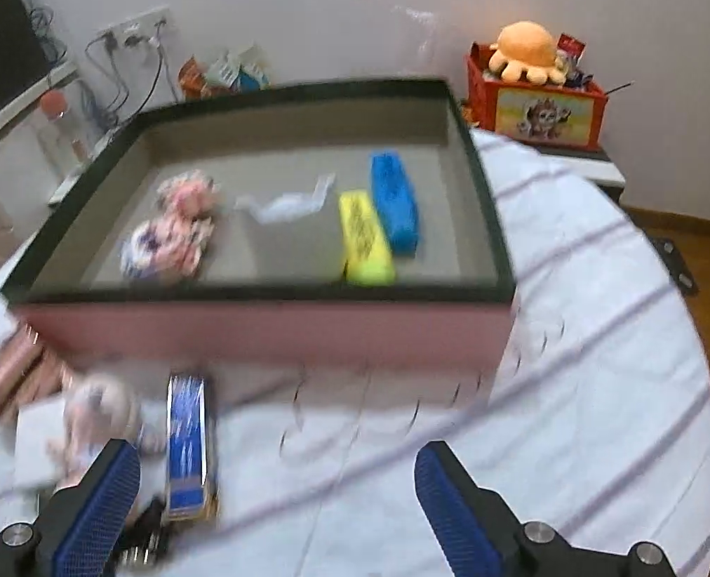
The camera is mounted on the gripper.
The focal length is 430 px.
> In this image, which is closer: the red box @ (539, 111) or the blue case @ (190, 444)?
[A] the blue case [B] the red box
A
> pixel (99, 507) further from lens than the pink box @ (269, 332)
[A] Yes [B] No
B
> Does pixel (290, 376) fall at a range of less than 0.1 m from the camera?
[A] Yes [B] No
B
